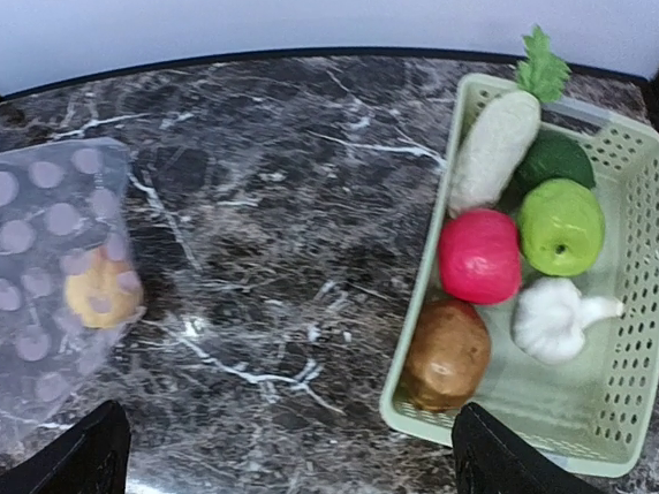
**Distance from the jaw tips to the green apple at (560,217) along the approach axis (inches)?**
Approx. 6 inches

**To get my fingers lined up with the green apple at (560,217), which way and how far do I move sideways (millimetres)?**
200 millimetres right

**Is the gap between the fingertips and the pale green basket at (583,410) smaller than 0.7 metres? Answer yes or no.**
Yes

